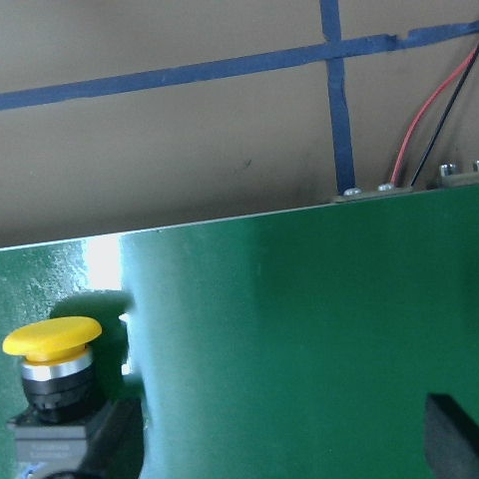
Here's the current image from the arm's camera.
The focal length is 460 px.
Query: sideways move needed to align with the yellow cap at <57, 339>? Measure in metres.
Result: left 0.096 m
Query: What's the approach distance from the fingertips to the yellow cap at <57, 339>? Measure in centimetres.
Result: about 4.6 cm
